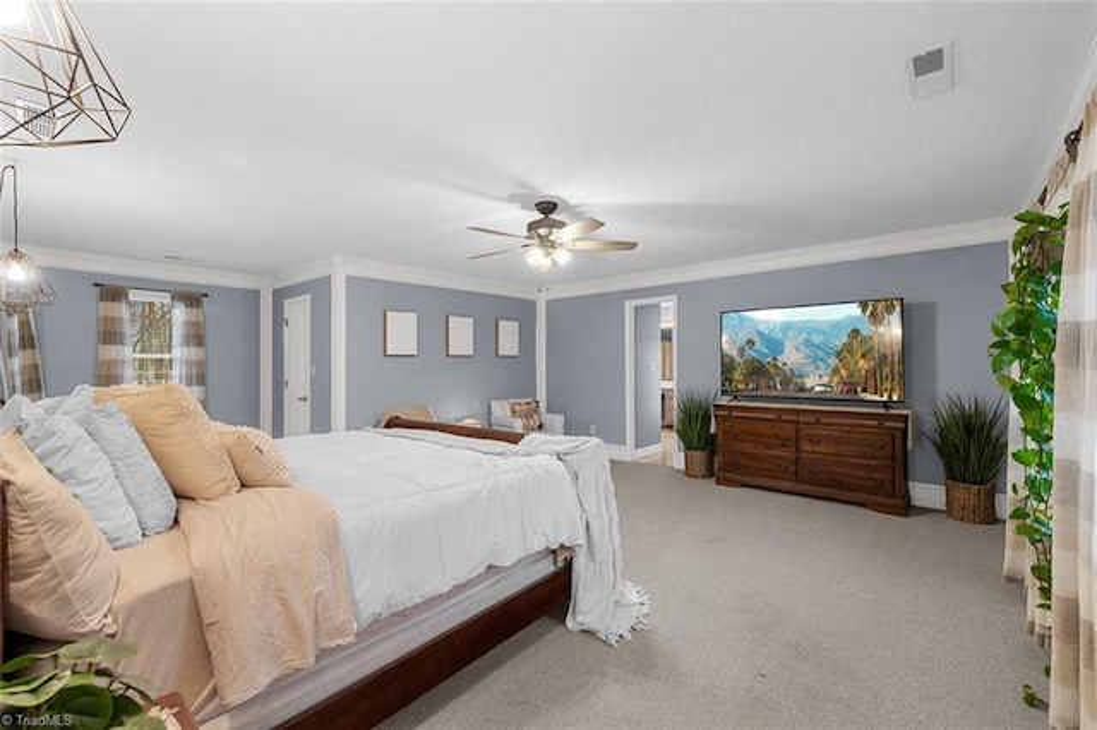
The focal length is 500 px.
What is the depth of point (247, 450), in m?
1.857
